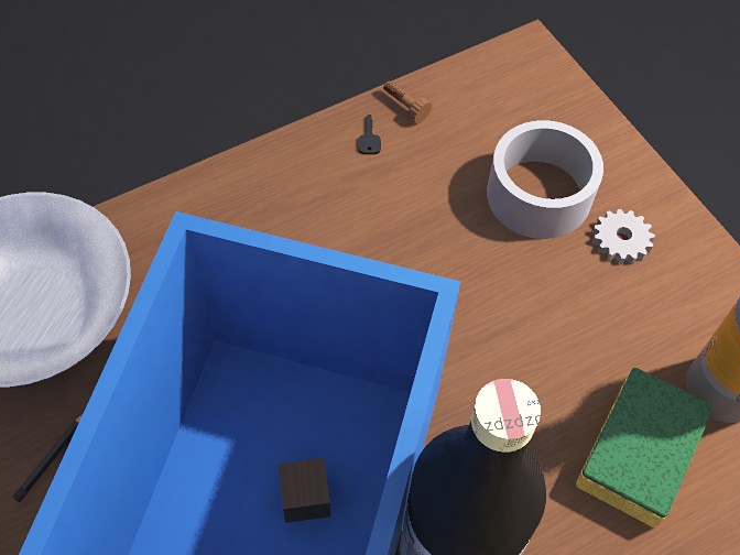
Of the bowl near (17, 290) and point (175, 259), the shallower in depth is point (175, 259).
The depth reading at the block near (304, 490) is 700 mm.
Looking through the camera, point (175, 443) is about 752 mm away.
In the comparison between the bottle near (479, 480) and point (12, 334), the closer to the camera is the bottle near (479, 480).
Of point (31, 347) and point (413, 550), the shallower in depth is point (413, 550).
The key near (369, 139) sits 907 mm from the camera.
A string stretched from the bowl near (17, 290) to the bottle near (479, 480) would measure 489 mm.
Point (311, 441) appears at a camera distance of 755 mm.
